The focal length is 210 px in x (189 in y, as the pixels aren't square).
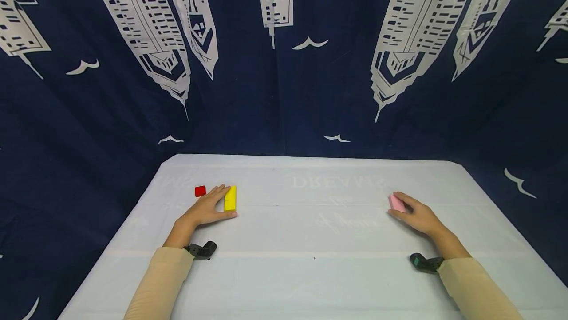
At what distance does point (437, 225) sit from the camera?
0.469 metres

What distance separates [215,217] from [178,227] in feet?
0.288

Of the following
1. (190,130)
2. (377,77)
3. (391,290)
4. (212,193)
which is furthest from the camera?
(190,130)

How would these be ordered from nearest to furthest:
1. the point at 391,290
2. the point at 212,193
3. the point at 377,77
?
the point at 391,290 → the point at 377,77 → the point at 212,193

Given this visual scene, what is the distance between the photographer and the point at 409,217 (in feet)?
1.656

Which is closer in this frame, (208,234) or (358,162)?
(208,234)

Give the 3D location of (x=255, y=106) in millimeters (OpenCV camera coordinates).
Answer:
(-64, -169, 595)

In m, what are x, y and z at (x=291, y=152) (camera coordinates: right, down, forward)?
(0.047, -0.029, 0.742)

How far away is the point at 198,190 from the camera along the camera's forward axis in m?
0.626

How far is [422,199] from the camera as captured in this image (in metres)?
0.594

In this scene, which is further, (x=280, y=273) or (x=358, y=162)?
(x=358, y=162)

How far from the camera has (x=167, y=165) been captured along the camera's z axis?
2.388 feet

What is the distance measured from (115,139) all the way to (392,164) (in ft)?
2.788

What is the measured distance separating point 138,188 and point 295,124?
53.0cm

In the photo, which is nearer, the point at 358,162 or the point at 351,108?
the point at 351,108

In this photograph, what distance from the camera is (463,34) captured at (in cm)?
40.7

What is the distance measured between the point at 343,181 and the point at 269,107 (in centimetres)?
33.4

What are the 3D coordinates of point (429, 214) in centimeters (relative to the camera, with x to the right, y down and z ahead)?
(35.3, 14.0, 49.4)

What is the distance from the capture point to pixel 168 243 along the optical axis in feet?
1.451

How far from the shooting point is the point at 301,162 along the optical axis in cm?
74.1

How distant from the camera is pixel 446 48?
1.415ft

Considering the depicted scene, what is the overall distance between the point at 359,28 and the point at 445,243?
52.7cm

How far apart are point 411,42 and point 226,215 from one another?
0.603 metres
